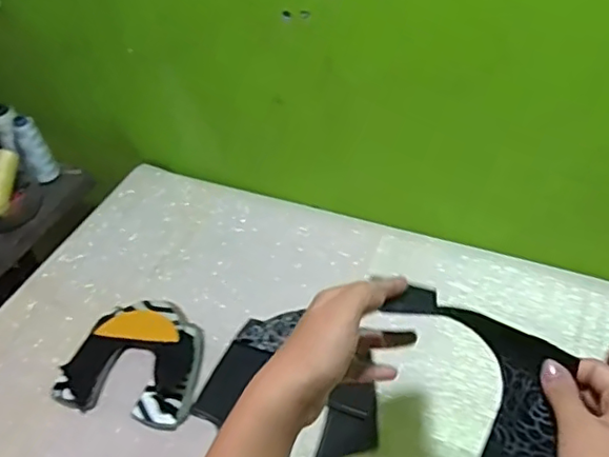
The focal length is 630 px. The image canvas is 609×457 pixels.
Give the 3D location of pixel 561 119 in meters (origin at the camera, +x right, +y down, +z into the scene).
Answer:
(0.276, -0.117, 0.676)

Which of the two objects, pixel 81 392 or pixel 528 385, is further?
pixel 81 392

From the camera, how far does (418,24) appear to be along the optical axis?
0.665 metres

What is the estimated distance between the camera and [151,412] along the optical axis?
2.240 feet

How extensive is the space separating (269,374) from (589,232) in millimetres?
514

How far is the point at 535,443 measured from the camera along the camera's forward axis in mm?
399

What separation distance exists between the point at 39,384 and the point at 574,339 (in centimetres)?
62.1

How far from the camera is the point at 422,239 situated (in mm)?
839

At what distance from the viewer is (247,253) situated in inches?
34.54

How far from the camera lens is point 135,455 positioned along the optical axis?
0.654m

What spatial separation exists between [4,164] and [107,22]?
0.276 m

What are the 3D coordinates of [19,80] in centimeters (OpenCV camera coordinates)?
(-49.1, -25.5, 107.6)

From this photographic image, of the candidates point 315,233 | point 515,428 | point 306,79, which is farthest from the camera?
point 315,233

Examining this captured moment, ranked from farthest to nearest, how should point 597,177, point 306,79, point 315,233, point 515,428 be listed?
1. point 315,233
2. point 306,79
3. point 597,177
4. point 515,428

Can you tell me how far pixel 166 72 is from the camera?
2.962 ft

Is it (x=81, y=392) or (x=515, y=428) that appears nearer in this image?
(x=515, y=428)

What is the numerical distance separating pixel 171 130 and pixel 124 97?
87 millimetres

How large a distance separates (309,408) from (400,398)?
321 millimetres

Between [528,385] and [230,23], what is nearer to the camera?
[528,385]

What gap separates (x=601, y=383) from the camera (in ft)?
1.313

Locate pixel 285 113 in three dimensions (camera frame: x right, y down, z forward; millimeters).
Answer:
(-25, -150, 816)

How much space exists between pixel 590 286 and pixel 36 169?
0.817 meters

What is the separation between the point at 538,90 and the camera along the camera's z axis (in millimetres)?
670
